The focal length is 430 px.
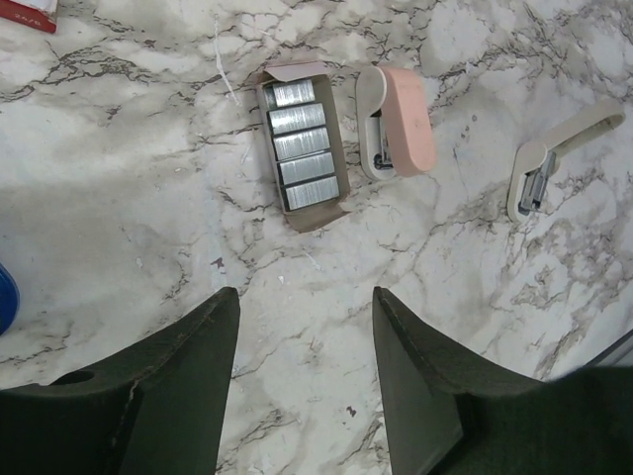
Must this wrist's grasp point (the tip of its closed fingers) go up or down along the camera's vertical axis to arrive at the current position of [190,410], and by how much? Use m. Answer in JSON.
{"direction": "down", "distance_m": 0.017}

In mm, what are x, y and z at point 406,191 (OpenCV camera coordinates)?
(61, -31, 290)

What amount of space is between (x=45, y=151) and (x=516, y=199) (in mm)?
327

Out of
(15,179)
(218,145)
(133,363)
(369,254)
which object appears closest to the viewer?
(133,363)

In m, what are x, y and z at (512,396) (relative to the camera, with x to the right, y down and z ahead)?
(0.020, 0.016, 0.042)

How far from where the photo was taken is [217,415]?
0.115 m

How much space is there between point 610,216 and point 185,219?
0.474 meters

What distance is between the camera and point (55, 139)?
0.177 meters

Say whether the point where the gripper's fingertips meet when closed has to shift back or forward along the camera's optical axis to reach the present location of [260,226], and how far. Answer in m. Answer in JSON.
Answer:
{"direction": "forward", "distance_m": 0.083}

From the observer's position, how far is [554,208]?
401 mm

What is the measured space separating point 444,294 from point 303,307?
125 mm

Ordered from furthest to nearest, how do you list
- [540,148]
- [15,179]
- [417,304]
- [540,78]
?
[540,78]
[540,148]
[417,304]
[15,179]

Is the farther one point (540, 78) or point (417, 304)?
point (540, 78)

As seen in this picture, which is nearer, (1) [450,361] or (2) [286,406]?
(1) [450,361]

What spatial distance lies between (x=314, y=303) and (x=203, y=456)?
0.155m

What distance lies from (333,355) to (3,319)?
171 millimetres

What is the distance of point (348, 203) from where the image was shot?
10.38 inches

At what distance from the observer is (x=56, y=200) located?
0.588 ft

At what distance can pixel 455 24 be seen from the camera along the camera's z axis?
1.000ft

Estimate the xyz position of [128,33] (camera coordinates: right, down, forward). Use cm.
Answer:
(-8.2, -8.9, 18.9)

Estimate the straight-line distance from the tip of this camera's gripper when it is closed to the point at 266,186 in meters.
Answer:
0.098

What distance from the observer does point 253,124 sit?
0.225m

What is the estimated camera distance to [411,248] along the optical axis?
298 mm

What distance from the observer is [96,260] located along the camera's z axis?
0.620ft

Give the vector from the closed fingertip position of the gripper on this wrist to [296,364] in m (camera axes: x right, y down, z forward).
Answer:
(-0.008, 0.054, 0.102)

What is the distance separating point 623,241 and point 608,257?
0.041 m

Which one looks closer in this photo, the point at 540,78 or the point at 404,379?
the point at 404,379
